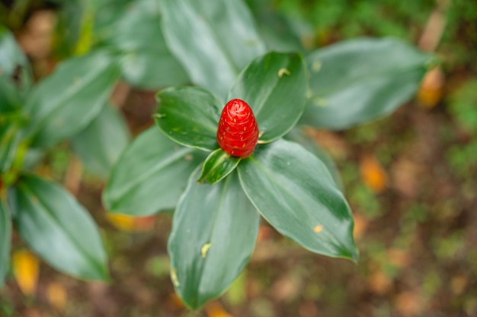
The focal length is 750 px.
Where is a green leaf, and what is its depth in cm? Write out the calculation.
Position in the image: (210, 239)
Endpoints: (192, 307), (232, 173)
Span in the image = √((232 - 192)² + (307 - 173)²) = 140 px
Physical span ≈ 13.5 cm
Distance from the camera = focal length · physical span / span in the image = 750 · 13.5 / 140 = 72.3 cm
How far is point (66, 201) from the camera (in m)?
0.869
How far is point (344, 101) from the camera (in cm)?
84.3
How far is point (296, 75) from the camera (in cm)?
73.2
